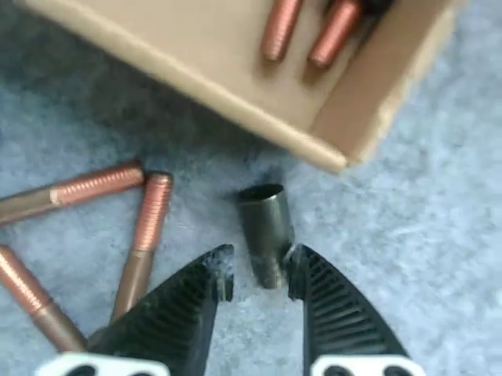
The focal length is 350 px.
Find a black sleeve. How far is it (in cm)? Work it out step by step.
Pixel: (265, 227)
Edges: (258, 185), (281, 286)
Size in the image = √((281 − 258)² + (286 − 185)²) = 104 px
True size ≈ 3.6 cm
Distance from the camera = focal length × true size / size in the image = 350 × 3.6 / 104 = 12.1 cm
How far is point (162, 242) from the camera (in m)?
0.135
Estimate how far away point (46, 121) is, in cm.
12.4
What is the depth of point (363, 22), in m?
0.118
